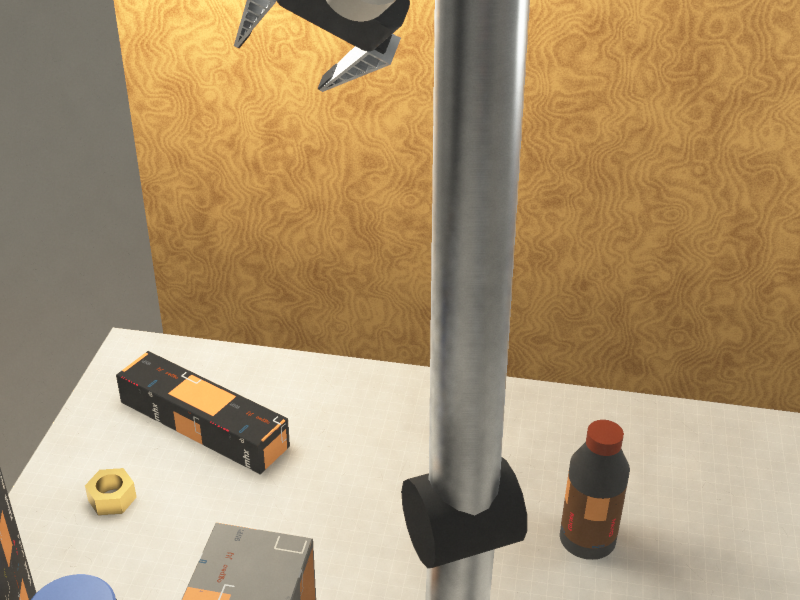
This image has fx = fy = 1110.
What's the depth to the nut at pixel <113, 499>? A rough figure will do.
1.00 m
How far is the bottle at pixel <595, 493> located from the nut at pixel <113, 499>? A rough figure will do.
0.43 m
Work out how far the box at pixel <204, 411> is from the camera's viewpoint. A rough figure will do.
1.07 m
